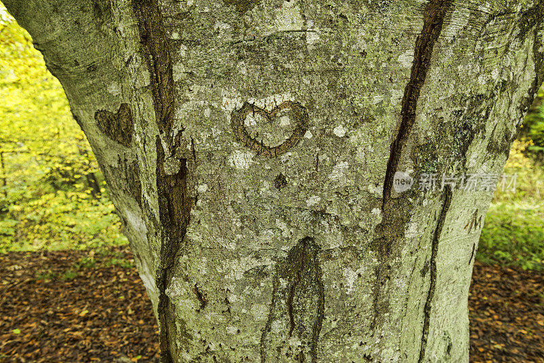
**What's your best estimate of how long the carved heart at [270, 117] is in cm? Reply in plain English.**
Tip to tip, the carved heart at [270, 117] measures about 14 centimeters.

**depth of the carved heart at [270, 117]
Report lengths in cm. Reply in plain English.**
Measured from the camera, the carved heart at [270, 117] is 65 centimeters away.

